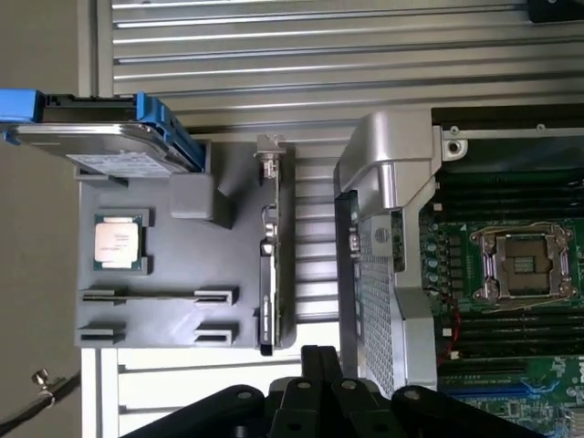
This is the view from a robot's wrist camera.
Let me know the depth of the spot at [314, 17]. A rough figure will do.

about 385 mm

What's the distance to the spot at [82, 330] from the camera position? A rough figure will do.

about 332 mm

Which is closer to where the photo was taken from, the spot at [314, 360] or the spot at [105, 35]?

the spot at [314, 360]

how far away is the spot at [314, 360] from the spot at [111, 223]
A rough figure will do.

about 290 mm

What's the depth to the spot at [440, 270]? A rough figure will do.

about 345 mm

